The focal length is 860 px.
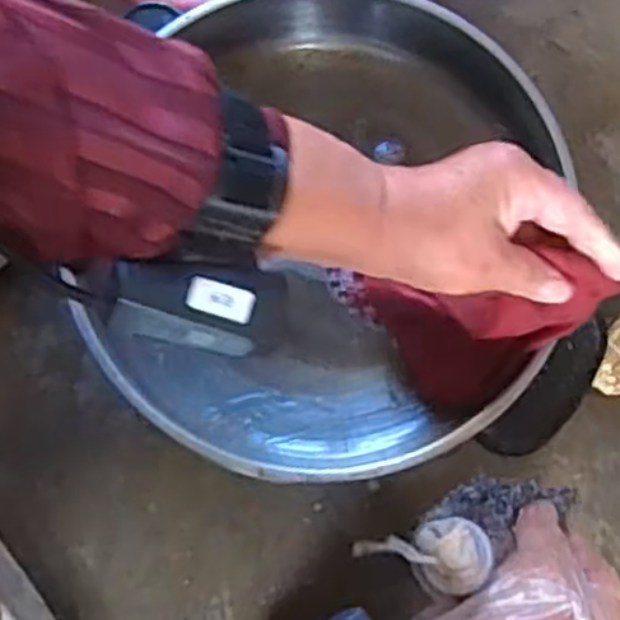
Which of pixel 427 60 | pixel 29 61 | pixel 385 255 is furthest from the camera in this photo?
pixel 427 60

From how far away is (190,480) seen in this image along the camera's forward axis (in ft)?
2.140

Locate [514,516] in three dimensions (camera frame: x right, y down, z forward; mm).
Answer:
(102, 100, 440)

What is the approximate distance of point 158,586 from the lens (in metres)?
0.642

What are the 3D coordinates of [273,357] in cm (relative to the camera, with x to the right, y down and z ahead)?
(-2.4, 2.9, 59.0)

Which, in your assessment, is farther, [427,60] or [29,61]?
[427,60]

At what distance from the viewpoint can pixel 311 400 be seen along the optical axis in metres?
0.577

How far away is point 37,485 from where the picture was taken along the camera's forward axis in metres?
0.655

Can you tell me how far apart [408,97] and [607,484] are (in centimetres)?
31.8

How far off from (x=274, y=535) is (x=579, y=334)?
10.85 inches

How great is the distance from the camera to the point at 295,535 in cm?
64.5

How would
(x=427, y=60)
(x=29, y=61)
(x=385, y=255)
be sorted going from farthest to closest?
(x=427, y=60) > (x=385, y=255) > (x=29, y=61)

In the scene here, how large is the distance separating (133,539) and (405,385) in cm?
23.2

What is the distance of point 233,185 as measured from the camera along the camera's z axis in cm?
33.4

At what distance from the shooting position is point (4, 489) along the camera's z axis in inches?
25.83

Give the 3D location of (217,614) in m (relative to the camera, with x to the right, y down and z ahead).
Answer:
(-0.064, 0.209, 0.639)

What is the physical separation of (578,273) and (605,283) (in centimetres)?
1.8

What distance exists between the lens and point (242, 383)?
0.579 m

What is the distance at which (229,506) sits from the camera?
25.62 inches

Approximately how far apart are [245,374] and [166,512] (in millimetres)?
136

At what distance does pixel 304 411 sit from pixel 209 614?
173 millimetres

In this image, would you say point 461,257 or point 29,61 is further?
point 461,257
